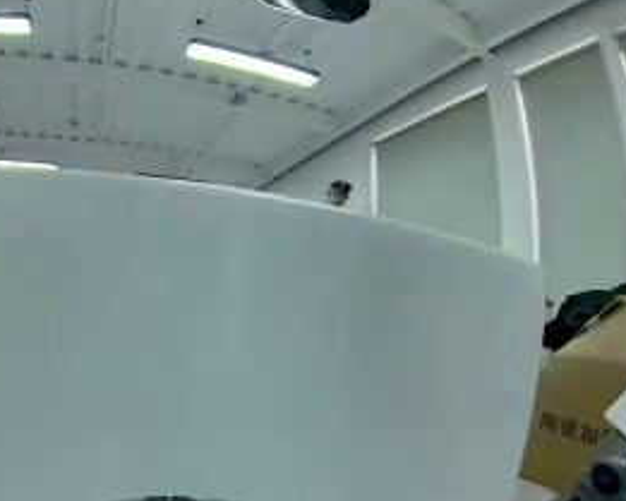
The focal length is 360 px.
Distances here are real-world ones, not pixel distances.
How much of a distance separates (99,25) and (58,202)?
11.410 ft

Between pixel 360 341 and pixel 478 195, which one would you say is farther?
pixel 478 195

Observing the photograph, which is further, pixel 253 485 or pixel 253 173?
pixel 253 173

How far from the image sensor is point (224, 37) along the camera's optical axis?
303.9cm

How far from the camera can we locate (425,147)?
3882 millimetres

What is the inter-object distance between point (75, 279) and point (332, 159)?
500.5cm

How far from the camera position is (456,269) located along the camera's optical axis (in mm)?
301

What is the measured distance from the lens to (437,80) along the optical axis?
146.66 inches

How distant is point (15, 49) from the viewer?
8.206 ft

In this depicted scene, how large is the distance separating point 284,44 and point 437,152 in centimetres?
173.7

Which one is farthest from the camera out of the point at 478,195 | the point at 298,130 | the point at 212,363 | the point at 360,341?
the point at 298,130

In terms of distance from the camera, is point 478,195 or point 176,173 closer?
point 478,195

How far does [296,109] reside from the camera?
426.3 cm

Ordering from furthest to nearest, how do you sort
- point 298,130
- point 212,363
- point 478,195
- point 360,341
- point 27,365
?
point 298,130 > point 478,195 > point 360,341 > point 212,363 > point 27,365

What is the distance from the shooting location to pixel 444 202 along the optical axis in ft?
11.954

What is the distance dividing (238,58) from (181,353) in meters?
3.190

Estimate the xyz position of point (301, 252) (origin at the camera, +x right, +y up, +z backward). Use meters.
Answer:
(-0.007, -0.001, -0.223)

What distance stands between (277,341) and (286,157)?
213.91 inches

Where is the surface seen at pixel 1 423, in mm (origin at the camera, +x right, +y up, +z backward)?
(-152, -86, -121)

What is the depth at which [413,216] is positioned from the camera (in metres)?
3.925

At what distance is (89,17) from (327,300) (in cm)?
346.9

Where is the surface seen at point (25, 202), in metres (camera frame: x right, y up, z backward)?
(-0.138, 0.031, -0.142)

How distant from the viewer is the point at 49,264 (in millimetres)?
146
